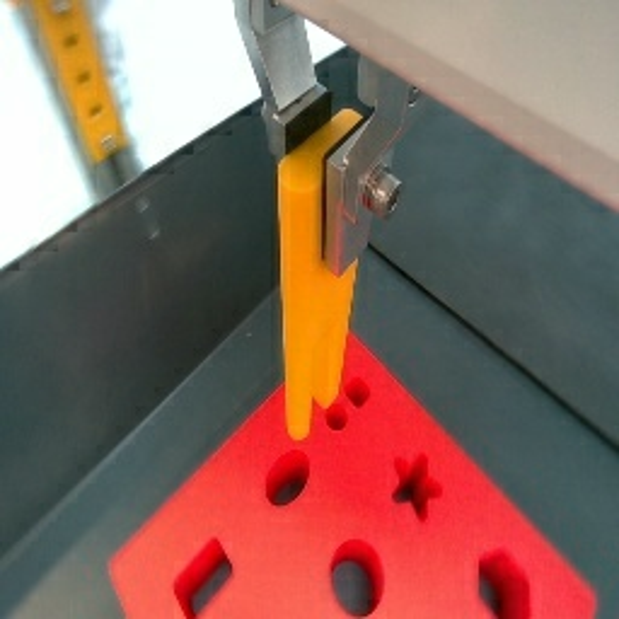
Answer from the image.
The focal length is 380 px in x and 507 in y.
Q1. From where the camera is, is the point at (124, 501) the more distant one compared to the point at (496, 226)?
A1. No.

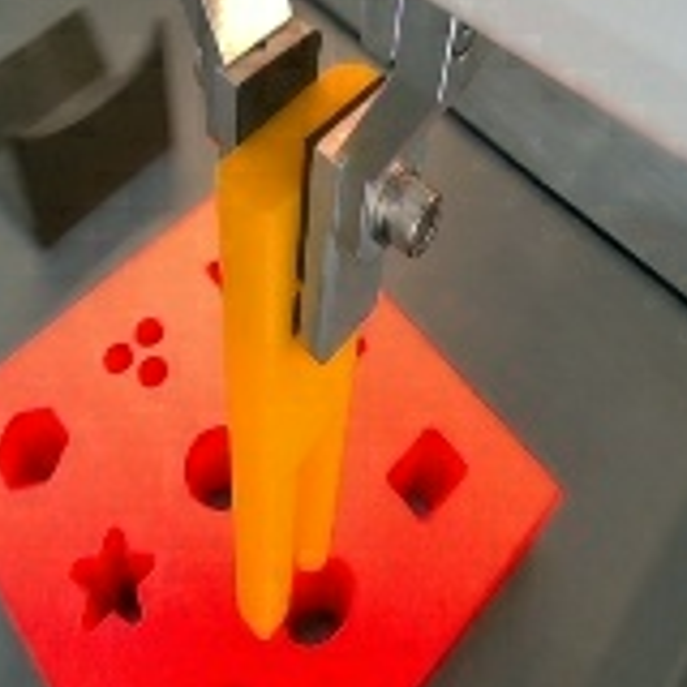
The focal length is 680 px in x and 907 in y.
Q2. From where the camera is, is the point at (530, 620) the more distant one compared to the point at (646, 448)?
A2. No.

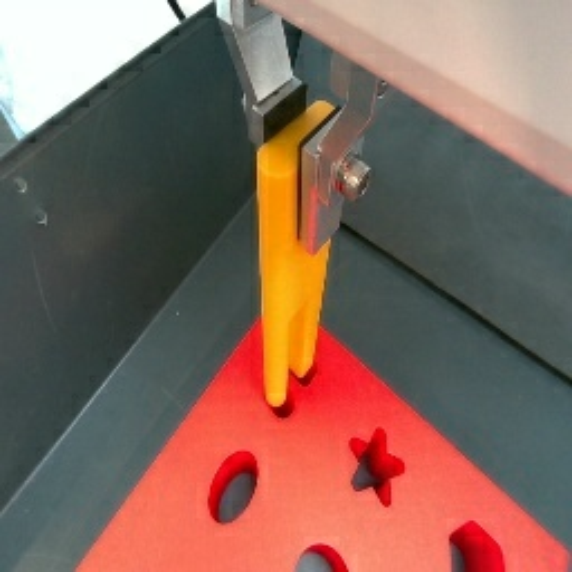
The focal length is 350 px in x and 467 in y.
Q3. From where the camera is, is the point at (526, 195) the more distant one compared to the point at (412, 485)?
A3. Yes.

